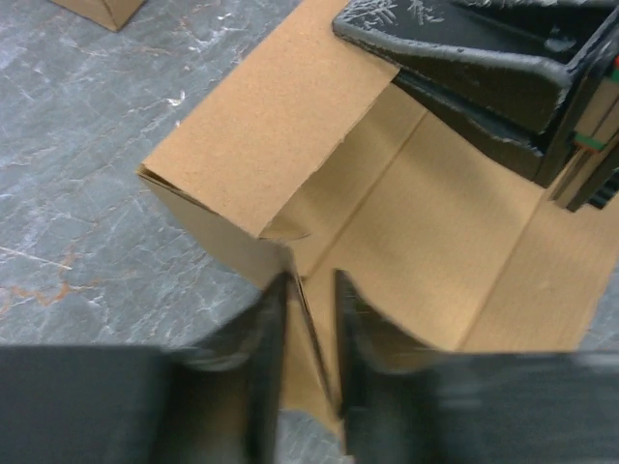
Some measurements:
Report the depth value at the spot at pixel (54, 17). Approx. 250 millimetres.
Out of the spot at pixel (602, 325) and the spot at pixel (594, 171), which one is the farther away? The spot at pixel (602, 325).
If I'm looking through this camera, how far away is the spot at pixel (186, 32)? Approx. 254 millimetres.
